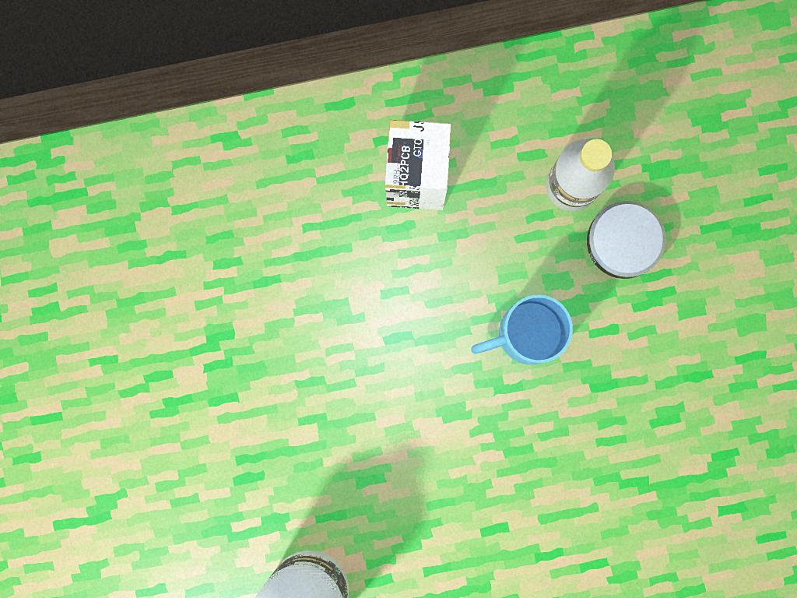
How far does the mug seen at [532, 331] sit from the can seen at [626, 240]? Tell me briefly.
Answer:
0.15 m or so.
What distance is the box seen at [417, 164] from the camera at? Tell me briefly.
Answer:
1.64 m from the camera.
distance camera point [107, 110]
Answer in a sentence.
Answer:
Point [107, 110] sits about 2.76 m away.
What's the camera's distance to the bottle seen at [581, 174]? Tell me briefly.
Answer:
Roughly 1.65 m from the viewpoint.
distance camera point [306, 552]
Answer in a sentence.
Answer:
Point [306, 552] sits about 1.78 m away.
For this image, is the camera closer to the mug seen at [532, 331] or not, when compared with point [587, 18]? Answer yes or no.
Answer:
yes
